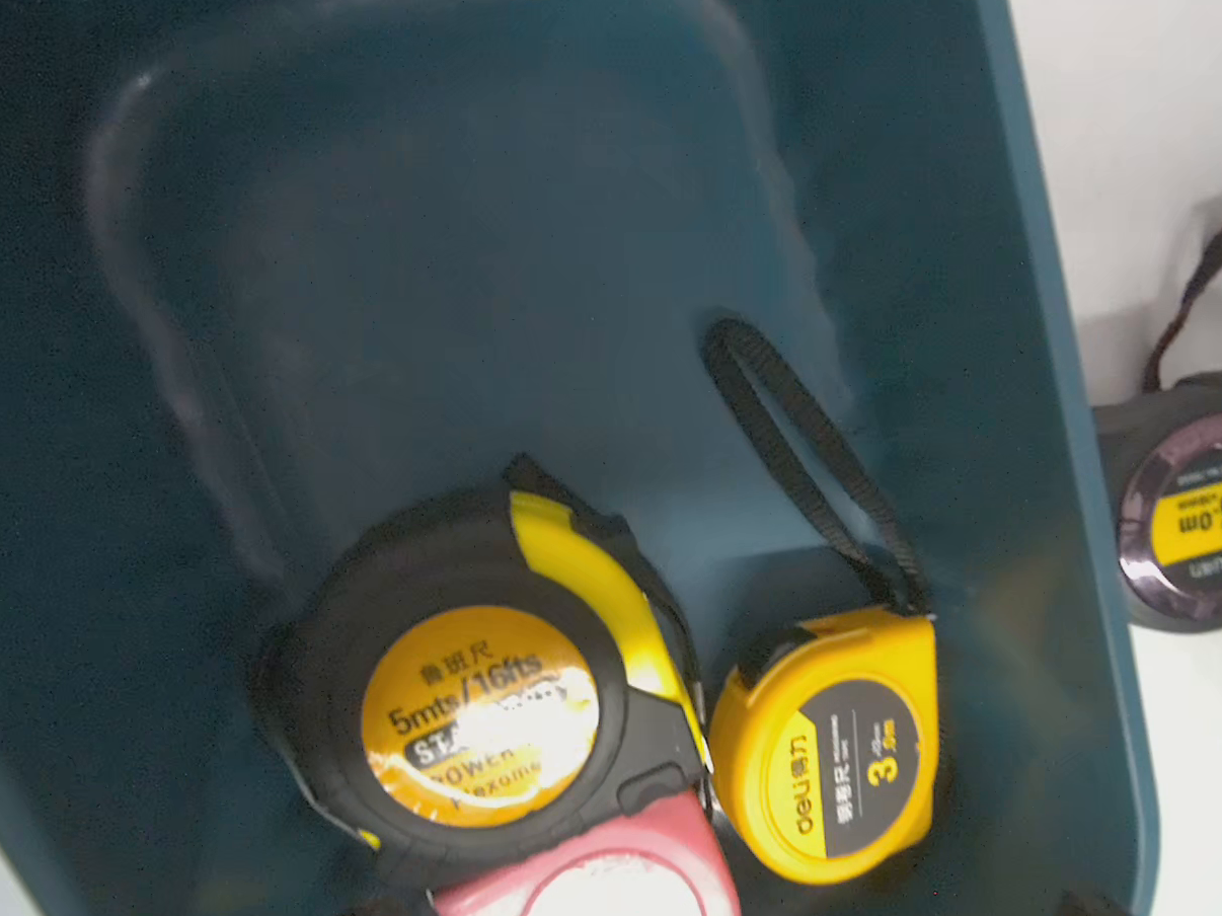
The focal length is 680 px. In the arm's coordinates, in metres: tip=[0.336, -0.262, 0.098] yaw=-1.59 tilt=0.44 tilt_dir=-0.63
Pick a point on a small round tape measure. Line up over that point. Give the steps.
Small round tape measure: at (473, 696)
Spot straight below the gripper: (608, 726)
Offset right in the image: about -0.028 m
Offset up in the image: about 0.008 m
Image right, in the arm's axes = (cos(yaw), sin(yaw)) = (cos(-1.59), sin(-1.59)) = (-0.019, -1.000)
Image up, in the arm's axes = (-sin(yaw), cos(yaw)) = (1.000, -0.019)
Move = offset right * image right + offset up * image up = -0.028 * (-0.019, -1.000) + 0.008 * (1.000, -0.019) = (0.009, 0.028) m
Target = tip + move = (0.336, -0.262) + (0.009, 0.028) = (0.345, -0.234) m
Length of the move = sqrt(0.009^2 + 0.028^2) = 0.029 m
Lined up before moving (within 0.02 m)? 0.029 >= 0.02, so no
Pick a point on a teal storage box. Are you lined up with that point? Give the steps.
Teal storage box: at (204, 207)
Spot straight below the gripper: (608, 726)
Offset right in the image: about -0.078 m
Offset up in the image: about 0.104 m
Image right, in the arm's axes = (cos(yaw), sin(yaw)) = (cos(-1.59), sin(-1.59)) = (-0.019, -1.000)
Image up, in the arm's axes = (-sin(yaw), cos(yaw)) = (1.000, -0.019)
Move = offset right * image right + offset up * image up = -0.078 * (-0.019, -1.000) + 0.104 * (1.000, -0.019) = (0.105, 0.076) m
Target = tip + move = (0.336, -0.262) + (0.105, 0.076) = (0.441, -0.186) m
Length of the move = sqrt(0.105^2 + 0.076^2) = 0.130 m
Lined up (within 0.02 m)? 0.130 >= 0.02, so no
